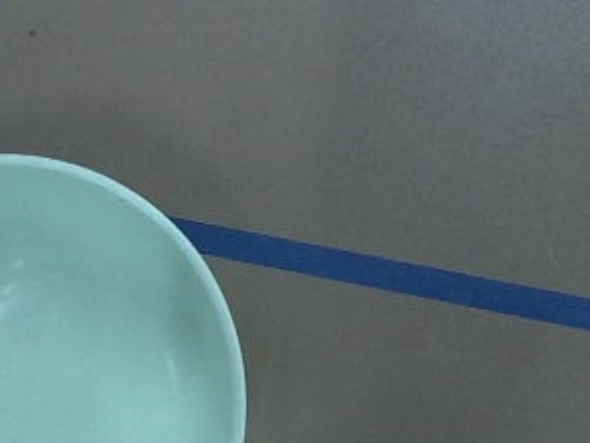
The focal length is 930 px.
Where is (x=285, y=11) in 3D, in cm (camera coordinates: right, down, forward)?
(-0.3, -6.9, 31.3)

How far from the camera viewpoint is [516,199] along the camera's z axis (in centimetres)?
29.3

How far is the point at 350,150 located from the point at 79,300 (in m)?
0.097

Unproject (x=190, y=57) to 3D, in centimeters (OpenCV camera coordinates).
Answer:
(-3.4, -5.3, 31.5)

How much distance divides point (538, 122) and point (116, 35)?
142 millimetres

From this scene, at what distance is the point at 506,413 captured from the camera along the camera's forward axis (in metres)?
0.282

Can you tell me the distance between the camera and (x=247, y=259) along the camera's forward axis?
11.87 inches

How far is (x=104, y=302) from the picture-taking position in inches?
11.51

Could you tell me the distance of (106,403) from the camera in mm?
295

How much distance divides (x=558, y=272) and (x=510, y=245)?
1.7 centimetres

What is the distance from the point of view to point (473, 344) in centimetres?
28.7

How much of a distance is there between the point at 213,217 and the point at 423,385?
0.086 meters

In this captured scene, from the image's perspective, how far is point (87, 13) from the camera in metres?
0.322

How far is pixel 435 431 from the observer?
28.4 centimetres

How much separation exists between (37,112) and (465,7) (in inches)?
5.70

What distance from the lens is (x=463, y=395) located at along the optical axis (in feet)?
0.934

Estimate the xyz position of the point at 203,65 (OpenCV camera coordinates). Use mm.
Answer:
(-30, -51, 314)

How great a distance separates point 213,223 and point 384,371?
7.3 centimetres
